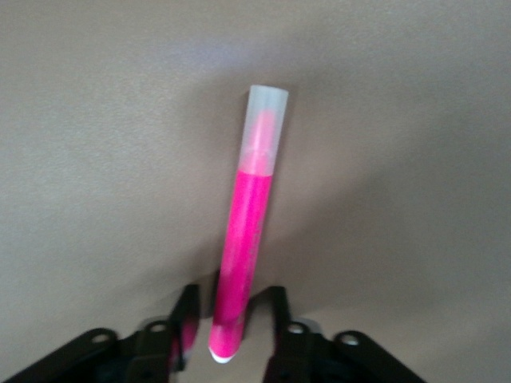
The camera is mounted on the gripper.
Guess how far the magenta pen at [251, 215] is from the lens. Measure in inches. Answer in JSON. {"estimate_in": 5.3}
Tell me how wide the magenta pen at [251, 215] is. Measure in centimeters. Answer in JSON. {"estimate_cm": 1.5}
